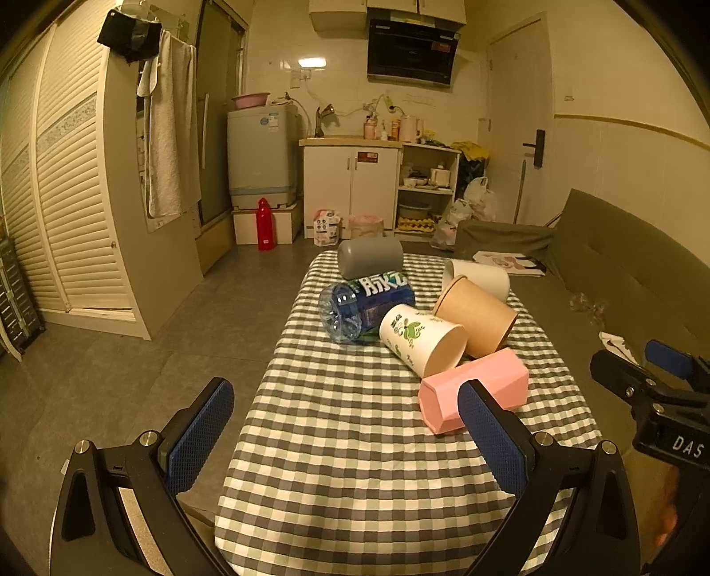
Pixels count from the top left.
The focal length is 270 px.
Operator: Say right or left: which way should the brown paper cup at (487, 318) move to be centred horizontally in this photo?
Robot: left
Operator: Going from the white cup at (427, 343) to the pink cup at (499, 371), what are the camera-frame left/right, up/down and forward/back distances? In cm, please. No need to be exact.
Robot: right by 6, then down by 2, then back by 4
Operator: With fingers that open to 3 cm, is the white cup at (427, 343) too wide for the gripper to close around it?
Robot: yes
